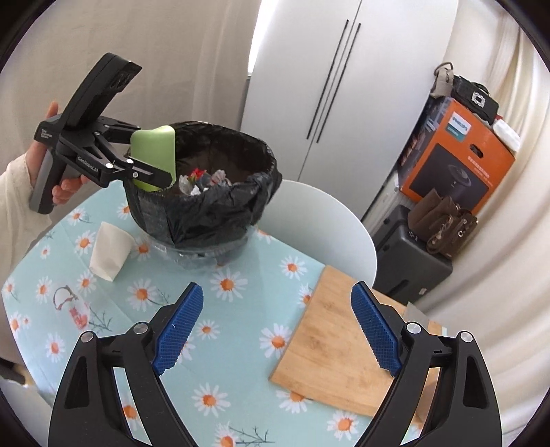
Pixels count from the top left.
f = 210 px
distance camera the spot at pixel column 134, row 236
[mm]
approx. 374 millimeters
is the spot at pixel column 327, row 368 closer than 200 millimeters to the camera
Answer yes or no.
no
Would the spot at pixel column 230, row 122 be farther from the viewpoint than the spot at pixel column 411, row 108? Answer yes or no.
yes
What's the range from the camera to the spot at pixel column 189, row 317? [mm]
approx. 95 millimeters
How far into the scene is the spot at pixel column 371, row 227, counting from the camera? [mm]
approx. 1174 millimeters
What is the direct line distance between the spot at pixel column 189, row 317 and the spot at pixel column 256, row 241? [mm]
approx. 349 millimeters
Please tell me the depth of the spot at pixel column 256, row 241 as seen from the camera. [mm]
approx. 443 millimeters
